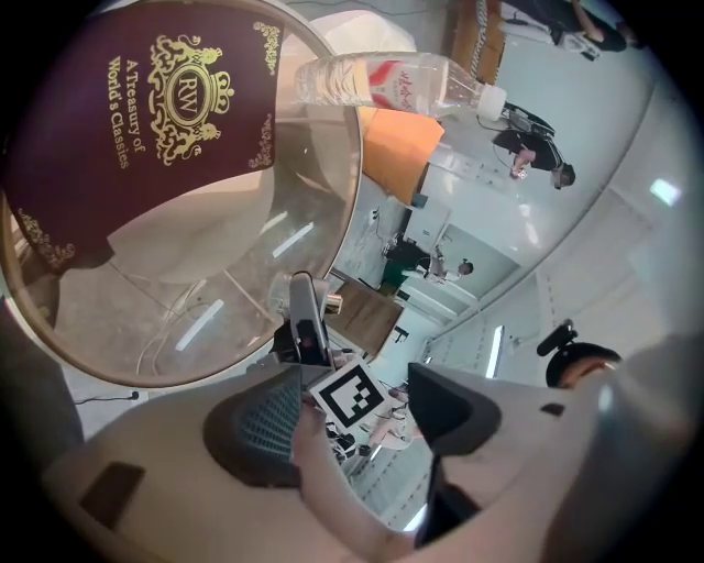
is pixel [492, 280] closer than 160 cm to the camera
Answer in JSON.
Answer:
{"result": false}
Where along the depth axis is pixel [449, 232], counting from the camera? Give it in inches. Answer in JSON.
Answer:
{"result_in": 123.5}
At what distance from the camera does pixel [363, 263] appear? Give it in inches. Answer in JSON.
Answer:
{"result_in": 94.0}
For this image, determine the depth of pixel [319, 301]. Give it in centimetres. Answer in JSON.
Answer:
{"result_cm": 21.3}
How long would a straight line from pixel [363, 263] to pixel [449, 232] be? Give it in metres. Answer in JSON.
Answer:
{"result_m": 2.158}
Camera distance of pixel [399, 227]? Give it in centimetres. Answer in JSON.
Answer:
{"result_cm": 327.1}
